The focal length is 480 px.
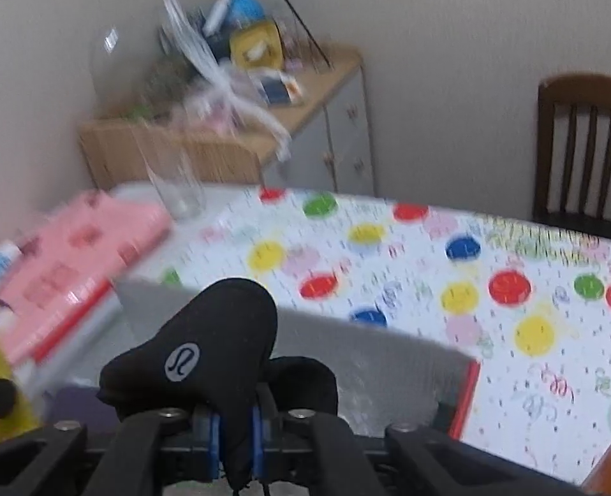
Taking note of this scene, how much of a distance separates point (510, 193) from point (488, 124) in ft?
0.63

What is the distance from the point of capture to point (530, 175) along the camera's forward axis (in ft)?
3.59

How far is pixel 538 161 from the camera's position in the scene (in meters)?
1.02

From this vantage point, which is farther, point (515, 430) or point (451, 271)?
point (451, 271)

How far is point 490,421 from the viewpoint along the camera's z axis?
0.32 meters

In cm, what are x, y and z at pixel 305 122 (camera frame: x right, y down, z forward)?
(0.4, -21.5, 79.5)

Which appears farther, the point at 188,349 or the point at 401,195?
the point at 401,195

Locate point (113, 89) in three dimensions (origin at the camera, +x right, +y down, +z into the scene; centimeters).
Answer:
(-31.0, -26.9, 71.5)

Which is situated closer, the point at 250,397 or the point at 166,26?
the point at 250,397

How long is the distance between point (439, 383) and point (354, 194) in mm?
870

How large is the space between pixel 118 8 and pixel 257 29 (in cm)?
28.0

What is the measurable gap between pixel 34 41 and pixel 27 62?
0.04 metres

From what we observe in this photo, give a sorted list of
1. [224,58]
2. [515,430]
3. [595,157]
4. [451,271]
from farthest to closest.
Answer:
[595,157]
[224,58]
[451,271]
[515,430]

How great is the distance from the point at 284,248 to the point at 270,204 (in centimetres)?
10.1

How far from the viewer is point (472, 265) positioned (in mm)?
463

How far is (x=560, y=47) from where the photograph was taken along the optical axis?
887 mm

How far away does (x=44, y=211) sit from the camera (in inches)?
27.71

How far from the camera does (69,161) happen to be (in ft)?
2.44

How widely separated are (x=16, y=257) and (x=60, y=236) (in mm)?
71

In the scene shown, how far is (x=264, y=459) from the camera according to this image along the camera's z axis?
99 mm

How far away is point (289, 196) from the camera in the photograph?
0.62 m

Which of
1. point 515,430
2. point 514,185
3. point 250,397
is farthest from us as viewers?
point 514,185

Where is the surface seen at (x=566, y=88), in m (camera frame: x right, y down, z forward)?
(0.589, -0.357, 0.900)
